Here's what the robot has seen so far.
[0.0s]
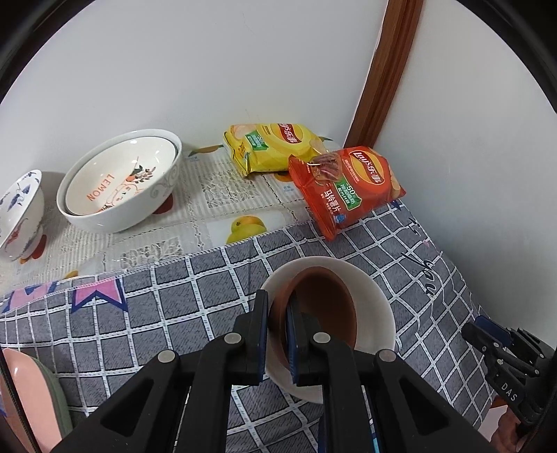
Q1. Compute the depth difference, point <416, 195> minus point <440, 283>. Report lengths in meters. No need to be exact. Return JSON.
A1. {"result_m": 0.19}

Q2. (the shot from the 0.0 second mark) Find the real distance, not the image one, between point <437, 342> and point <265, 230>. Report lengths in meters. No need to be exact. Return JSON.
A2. {"result_m": 0.27}

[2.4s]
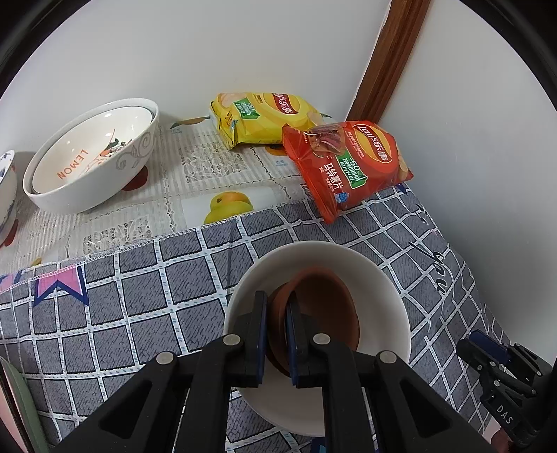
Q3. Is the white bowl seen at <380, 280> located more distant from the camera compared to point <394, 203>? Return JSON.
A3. {"result": false}

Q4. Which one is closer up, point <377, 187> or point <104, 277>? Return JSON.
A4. {"result": "point <104, 277>"}

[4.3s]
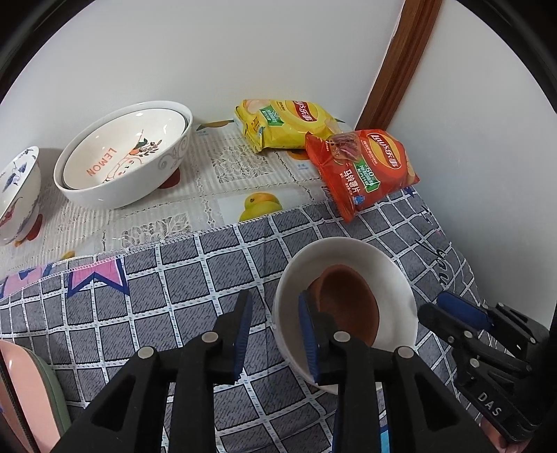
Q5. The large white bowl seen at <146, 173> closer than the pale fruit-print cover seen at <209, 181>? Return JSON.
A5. {"result": true}

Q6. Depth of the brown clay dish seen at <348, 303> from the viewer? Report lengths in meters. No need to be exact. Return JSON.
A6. {"result_m": 0.17}

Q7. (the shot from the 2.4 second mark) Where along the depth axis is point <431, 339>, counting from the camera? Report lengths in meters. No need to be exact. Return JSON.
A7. {"result_m": 0.17}

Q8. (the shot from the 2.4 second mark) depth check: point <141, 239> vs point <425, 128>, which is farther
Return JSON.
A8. {"result": "point <425, 128>"}

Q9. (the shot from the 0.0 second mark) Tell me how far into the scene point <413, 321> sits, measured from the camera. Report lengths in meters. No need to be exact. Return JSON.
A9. {"result_m": 0.20}

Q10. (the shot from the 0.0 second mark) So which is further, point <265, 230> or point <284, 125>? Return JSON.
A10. {"result": "point <284, 125>"}

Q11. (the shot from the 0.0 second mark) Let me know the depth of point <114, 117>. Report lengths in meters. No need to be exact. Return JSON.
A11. {"result_m": 0.23}

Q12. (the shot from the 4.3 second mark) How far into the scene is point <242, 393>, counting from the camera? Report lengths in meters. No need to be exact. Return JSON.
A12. {"result_m": 0.14}

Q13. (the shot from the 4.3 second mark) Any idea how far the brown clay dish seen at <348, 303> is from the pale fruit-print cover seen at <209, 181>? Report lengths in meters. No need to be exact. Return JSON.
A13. {"result_m": 0.21}

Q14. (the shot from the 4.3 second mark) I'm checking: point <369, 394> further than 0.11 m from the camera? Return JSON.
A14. {"result": false}

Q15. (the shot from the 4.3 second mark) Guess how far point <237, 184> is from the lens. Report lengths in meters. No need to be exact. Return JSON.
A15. {"result_m": 0.26}

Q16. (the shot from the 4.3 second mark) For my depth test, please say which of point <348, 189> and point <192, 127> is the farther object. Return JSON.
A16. {"result": "point <192, 127>"}

